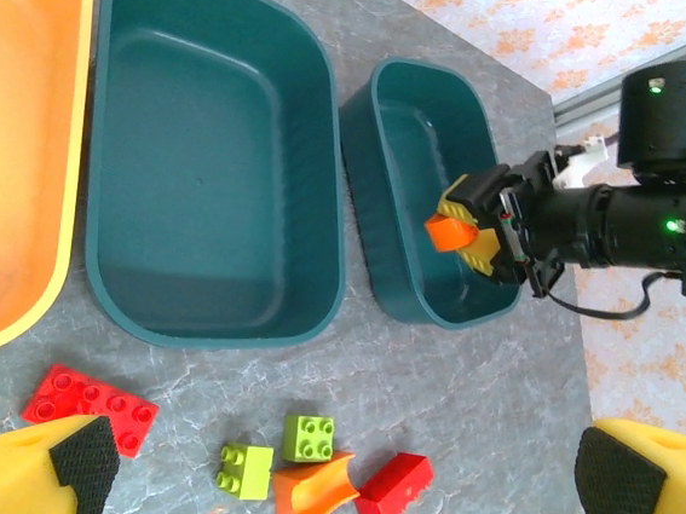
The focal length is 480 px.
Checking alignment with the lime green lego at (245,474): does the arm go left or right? left
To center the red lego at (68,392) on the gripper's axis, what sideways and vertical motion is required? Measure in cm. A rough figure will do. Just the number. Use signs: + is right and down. [-15, 10]
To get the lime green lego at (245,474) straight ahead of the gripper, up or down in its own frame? down
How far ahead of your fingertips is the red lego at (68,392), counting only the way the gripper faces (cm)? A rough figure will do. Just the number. 13
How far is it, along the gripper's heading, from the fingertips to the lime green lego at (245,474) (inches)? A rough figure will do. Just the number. 6
